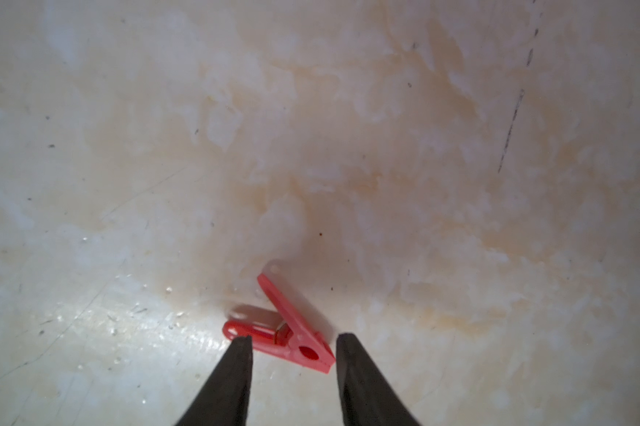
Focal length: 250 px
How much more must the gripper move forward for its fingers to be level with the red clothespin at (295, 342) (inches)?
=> 0.8 inches or so.
